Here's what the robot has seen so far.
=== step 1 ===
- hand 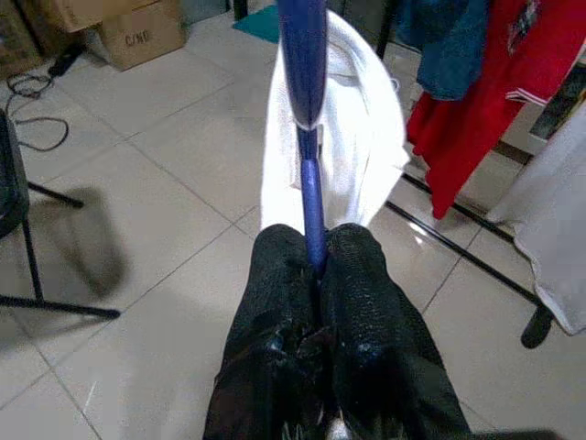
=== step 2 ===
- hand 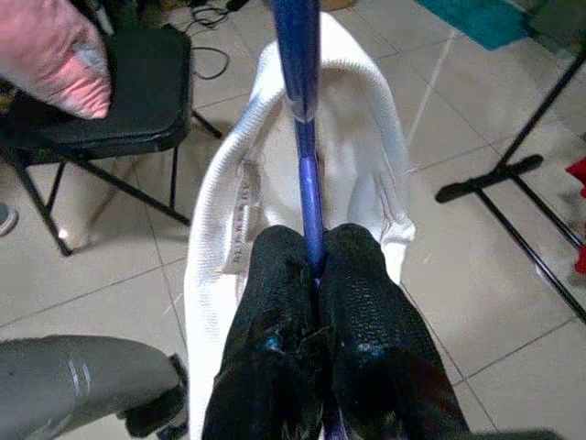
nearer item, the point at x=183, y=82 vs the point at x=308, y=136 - the point at x=308, y=136
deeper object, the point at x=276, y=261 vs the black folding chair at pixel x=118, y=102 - the black folding chair at pixel x=118, y=102
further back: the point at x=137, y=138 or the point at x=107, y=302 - the point at x=107, y=302
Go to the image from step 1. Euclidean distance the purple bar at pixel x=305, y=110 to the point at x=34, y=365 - 1047 millimetres
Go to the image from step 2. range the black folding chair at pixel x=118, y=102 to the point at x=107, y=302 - 509 millimetres
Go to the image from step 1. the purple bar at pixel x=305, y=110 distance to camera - 91 millimetres
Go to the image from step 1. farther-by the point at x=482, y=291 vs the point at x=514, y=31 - 288 millimetres
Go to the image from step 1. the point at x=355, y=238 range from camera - 83 millimetres
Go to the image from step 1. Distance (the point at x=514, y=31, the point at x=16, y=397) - 1251 millimetres
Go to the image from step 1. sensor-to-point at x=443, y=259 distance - 985 millimetres
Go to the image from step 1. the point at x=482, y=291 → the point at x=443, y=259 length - 119 millimetres
